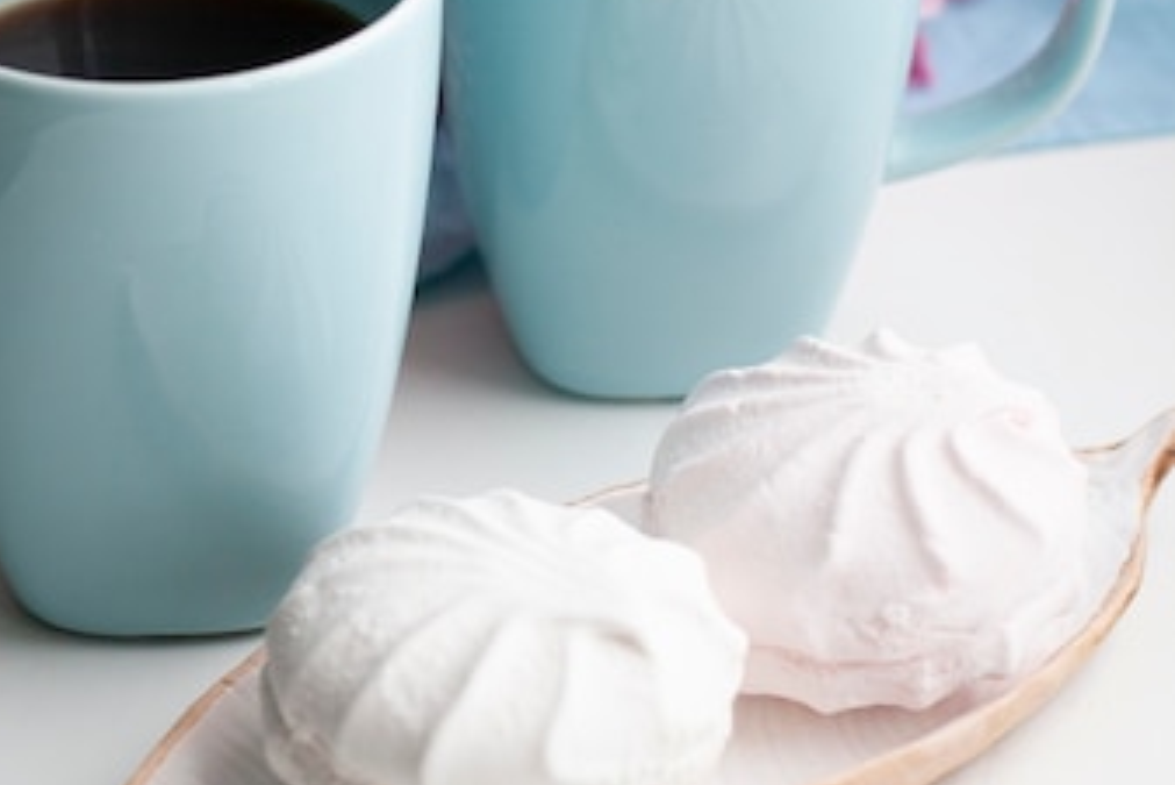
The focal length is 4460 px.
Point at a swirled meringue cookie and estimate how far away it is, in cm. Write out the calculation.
Pixel: (496, 682)
Edge pixels: (263, 696), (740, 671)
Apparent size = √((740 - 263)² + (696 - 671)²) = 478 px
True size ≈ 6.4 cm
Depth = focal length × true size / apparent size = 4460 × 6.4 / 478 = 59.7 cm
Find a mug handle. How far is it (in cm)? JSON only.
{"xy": [1079, 1], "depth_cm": 72.8}
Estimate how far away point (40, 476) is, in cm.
64.7
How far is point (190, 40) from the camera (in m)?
0.668
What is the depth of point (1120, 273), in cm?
75.2
